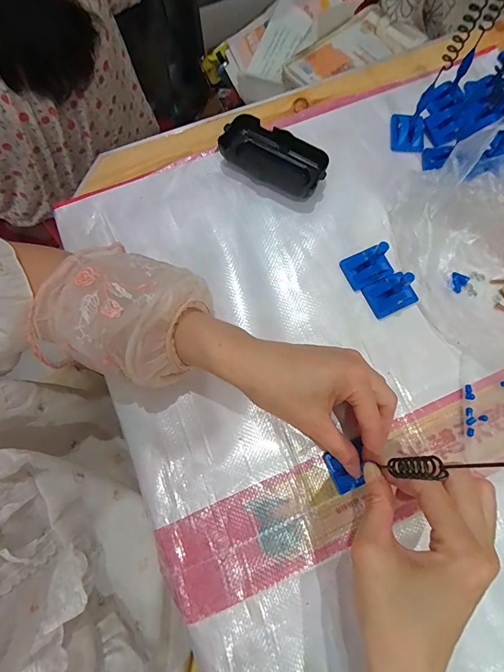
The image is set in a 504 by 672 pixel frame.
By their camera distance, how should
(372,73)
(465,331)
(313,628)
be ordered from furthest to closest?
(372,73) → (465,331) → (313,628)

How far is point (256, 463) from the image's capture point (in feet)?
1.055

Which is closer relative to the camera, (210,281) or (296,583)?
(296,583)

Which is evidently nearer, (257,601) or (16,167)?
(257,601)

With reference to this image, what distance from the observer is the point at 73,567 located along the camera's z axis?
280mm

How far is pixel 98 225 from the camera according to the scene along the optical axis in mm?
382

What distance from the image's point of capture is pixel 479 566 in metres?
0.194

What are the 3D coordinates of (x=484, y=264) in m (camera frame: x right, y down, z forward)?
(0.232, -0.071, 0.368)

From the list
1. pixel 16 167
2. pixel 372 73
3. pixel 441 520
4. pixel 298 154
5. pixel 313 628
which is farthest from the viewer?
pixel 16 167

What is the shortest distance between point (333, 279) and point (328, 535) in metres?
0.232

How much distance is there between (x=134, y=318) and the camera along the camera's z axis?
267 mm

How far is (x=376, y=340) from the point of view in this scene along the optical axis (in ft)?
1.153

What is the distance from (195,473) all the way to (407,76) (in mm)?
497

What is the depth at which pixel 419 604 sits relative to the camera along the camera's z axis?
0.204m

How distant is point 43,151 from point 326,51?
0.705 m

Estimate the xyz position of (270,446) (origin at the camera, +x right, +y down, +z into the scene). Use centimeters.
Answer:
(1.6, 9.7, 32.4)

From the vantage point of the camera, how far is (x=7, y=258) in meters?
0.286

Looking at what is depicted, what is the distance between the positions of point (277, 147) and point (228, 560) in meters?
0.395

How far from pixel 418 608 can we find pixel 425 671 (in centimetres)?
3.5

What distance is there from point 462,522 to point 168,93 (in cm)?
156.3

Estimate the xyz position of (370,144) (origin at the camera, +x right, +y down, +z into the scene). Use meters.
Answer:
(0.130, -0.210, 0.405)

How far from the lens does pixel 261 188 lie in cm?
39.2

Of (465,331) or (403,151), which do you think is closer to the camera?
(465,331)
